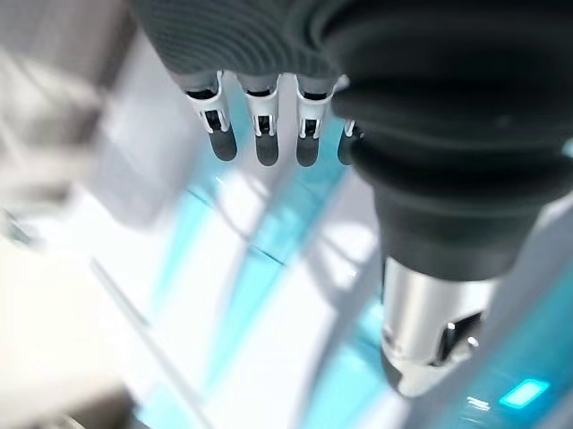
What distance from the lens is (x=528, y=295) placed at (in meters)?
0.13

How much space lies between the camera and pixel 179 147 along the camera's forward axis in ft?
0.88

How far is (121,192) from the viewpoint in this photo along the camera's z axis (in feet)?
1.03

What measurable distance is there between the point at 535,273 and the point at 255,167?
0.19 m

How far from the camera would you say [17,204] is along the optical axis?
423 millimetres

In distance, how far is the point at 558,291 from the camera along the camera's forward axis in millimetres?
128

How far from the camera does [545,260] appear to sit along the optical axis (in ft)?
0.43

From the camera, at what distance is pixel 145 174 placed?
0.963 feet

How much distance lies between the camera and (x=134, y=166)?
30.3 centimetres

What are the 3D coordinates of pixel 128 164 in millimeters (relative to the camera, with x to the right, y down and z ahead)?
(-173, -82, 309)

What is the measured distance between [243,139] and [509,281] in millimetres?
202

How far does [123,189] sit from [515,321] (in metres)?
0.36

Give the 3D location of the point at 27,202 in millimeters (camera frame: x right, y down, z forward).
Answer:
(-393, -55, 424)

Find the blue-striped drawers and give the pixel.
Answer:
(269, 296)
